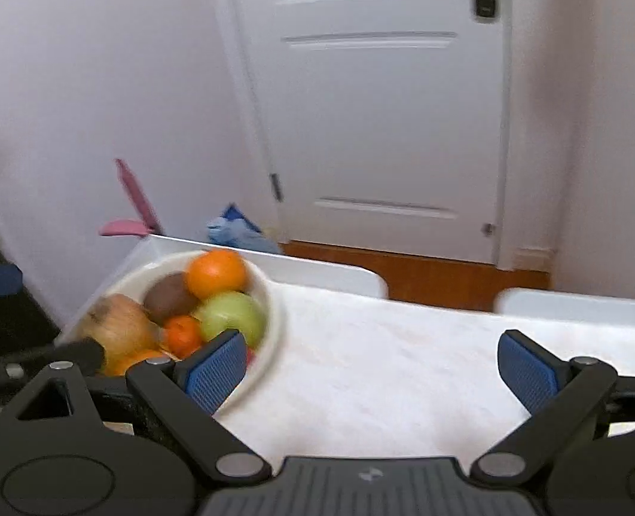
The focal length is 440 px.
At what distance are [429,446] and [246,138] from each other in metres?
1.307

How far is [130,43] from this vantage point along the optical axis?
0.913 m

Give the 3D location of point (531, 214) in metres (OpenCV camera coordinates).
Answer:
(0.647, -0.128, 1.242)

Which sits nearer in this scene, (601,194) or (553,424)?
(553,424)

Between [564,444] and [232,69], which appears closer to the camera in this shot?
[564,444]

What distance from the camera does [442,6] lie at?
0.945 meters

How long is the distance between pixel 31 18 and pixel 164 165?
544 mm

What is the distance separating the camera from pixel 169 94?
3.542ft

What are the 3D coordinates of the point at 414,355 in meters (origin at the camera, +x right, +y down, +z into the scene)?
(0.078, 0.081, 0.355)

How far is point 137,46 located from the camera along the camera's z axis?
93.7 cm

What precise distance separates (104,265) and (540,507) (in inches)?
42.20

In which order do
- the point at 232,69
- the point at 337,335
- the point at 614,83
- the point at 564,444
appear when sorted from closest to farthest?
the point at 564,444
the point at 337,335
the point at 614,83
the point at 232,69

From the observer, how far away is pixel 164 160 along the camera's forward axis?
1.116 m

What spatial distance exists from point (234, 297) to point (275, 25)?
1.048 metres

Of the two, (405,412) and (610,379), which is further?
(405,412)

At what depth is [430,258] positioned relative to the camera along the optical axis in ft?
4.984

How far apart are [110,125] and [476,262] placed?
3.919 ft

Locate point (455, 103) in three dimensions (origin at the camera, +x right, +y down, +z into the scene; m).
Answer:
(0.366, -0.415, 1.104)

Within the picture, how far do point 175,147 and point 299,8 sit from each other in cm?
51.0

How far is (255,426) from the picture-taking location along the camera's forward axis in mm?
332

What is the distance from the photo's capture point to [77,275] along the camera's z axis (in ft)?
2.946

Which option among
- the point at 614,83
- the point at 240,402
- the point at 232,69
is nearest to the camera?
the point at 240,402

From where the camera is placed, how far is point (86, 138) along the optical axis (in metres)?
0.867
